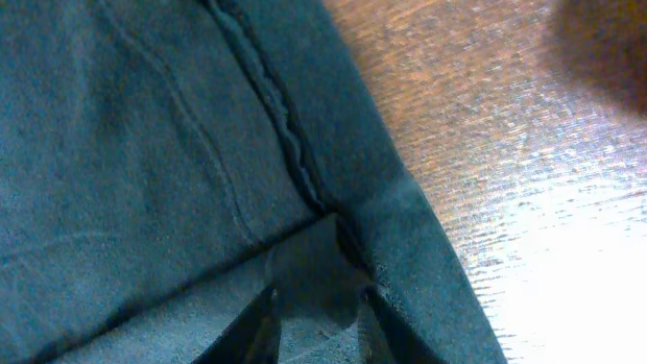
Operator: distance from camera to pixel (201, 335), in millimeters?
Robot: 114
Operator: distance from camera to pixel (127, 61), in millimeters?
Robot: 99
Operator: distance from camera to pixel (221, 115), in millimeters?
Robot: 98
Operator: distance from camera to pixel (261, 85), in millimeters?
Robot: 93
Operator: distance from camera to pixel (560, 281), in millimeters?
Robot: 94
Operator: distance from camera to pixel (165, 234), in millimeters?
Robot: 109
